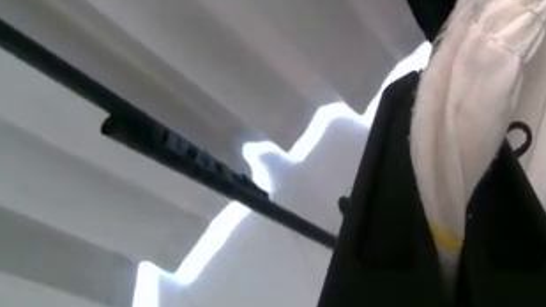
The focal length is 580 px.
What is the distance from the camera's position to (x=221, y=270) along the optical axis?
4.607 ft

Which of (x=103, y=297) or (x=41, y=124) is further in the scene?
(x=103, y=297)

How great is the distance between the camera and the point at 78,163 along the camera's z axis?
50.19 inches

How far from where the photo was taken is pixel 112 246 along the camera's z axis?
1.482 meters

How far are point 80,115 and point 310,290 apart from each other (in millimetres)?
588

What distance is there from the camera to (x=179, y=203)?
4.807ft

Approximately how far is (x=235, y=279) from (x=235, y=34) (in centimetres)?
55.9

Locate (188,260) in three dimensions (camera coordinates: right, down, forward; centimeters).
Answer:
(-19.3, 25.2, 146.0)

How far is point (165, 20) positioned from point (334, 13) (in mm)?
358

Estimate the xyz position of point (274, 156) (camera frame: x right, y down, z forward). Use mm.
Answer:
(10, 5, 1440)

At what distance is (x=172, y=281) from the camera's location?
146.2 cm

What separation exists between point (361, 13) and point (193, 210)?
25.00 inches

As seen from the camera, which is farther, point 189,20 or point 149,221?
point 149,221

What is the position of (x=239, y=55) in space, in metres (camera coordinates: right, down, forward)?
(-0.067, -0.209, 1.244)

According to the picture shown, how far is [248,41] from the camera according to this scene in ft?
4.019

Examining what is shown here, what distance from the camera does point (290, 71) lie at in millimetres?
1316

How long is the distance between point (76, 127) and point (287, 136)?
487 millimetres

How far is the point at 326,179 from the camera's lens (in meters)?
1.352

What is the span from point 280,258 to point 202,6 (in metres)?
0.580

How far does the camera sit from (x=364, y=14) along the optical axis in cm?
128.2
